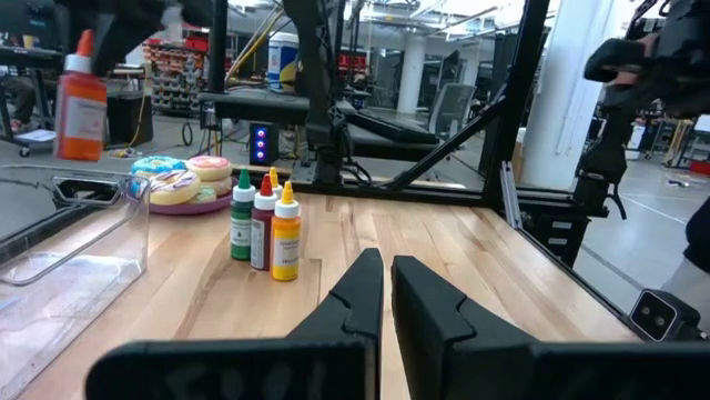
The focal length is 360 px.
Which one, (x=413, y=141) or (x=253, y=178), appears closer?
(x=253, y=178)

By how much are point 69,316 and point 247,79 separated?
3.699 feet

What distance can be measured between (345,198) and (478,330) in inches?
27.34

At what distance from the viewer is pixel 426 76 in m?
4.347

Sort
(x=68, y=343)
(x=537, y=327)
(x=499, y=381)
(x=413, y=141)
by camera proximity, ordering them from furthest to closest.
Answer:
(x=413, y=141) → (x=537, y=327) → (x=68, y=343) → (x=499, y=381)

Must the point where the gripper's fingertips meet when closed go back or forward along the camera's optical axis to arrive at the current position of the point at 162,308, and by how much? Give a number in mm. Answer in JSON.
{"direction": "forward", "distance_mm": 257}

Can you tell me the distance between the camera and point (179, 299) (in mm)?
385

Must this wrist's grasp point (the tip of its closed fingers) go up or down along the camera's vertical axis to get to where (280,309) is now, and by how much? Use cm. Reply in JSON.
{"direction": "down", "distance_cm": 9.6}

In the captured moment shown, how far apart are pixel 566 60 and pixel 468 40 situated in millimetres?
1113

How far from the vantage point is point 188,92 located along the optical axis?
14.929ft

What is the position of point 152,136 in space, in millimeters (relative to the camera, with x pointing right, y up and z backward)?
(-2278, 744, -3952)

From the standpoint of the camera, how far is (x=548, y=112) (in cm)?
365.6

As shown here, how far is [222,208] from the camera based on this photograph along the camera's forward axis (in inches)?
24.66

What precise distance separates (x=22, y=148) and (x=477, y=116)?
436.8 centimetres

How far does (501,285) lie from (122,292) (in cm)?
46.2

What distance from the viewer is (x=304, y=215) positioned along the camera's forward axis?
644mm

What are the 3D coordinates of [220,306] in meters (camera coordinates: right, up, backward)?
(-0.148, -0.110, -0.383)

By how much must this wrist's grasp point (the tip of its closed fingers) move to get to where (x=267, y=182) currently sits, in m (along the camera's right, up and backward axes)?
(-0.120, 0.044, -0.329)

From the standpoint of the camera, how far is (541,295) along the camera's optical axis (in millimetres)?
474

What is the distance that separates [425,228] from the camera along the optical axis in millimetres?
651

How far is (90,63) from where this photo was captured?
32.4 centimetres

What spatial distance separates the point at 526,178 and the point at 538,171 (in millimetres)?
139

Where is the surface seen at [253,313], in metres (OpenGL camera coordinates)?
(-0.110, -0.116, -0.377)

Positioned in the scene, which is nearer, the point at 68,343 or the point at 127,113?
the point at 68,343

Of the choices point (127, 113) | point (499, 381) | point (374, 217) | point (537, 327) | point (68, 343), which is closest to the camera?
point (499, 381)

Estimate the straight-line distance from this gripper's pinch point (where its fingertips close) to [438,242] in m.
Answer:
0.507

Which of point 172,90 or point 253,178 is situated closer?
point 253,178
